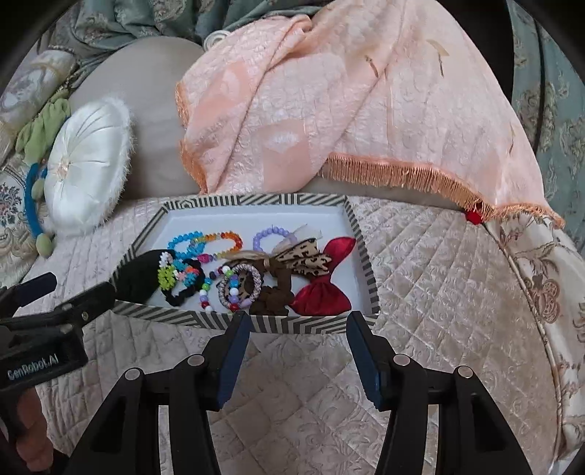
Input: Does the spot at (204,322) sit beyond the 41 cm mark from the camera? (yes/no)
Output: No.
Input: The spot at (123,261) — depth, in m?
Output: Around 0.255 m.
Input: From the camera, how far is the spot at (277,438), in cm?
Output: It's about 14.3 cm away.
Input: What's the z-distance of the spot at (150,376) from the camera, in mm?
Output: 66 mm or so.
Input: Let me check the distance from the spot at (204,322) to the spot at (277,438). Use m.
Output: approx 0.132 m
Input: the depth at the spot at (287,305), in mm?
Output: About 234 mm from the camera.
